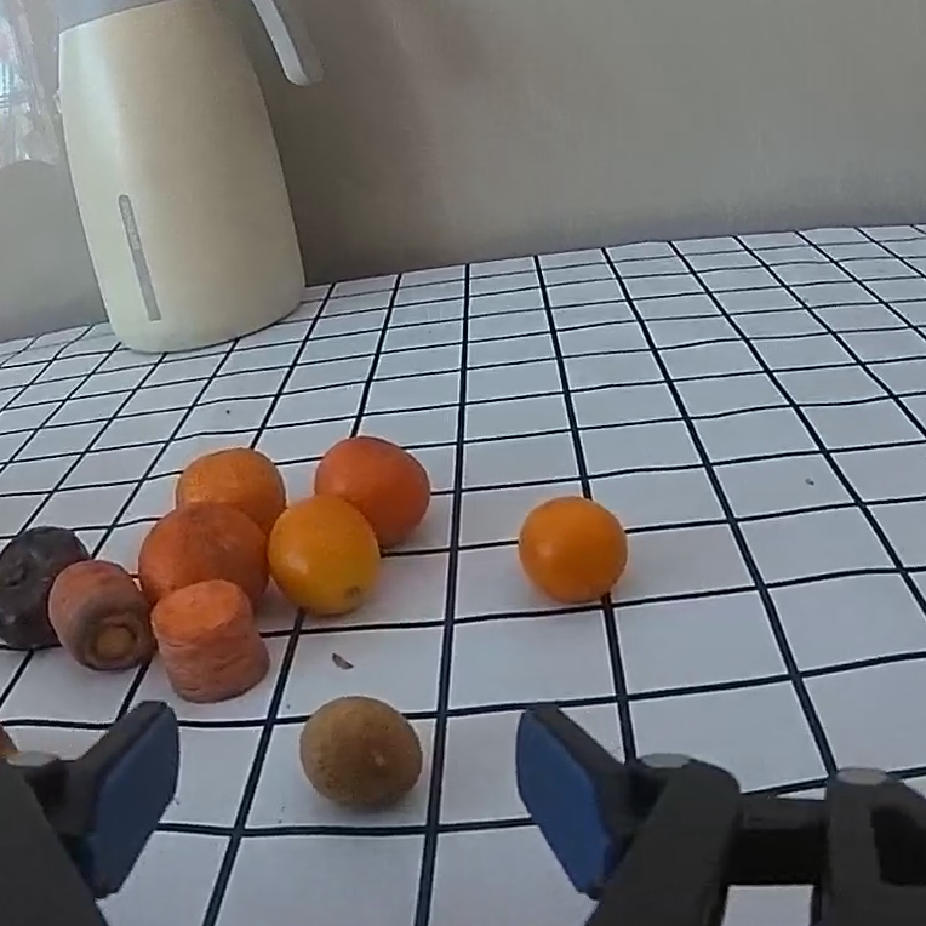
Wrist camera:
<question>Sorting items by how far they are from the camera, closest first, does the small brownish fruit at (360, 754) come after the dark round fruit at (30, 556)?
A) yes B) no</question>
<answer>B)</answer>
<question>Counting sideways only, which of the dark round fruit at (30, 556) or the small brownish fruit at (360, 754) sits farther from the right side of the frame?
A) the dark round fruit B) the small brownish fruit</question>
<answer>A)</answer>
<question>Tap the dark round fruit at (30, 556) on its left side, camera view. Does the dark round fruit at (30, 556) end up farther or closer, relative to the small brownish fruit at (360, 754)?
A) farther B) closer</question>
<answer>B)</answer>
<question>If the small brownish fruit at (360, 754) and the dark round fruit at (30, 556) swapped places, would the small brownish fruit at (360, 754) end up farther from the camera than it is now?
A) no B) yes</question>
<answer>B)</answer>
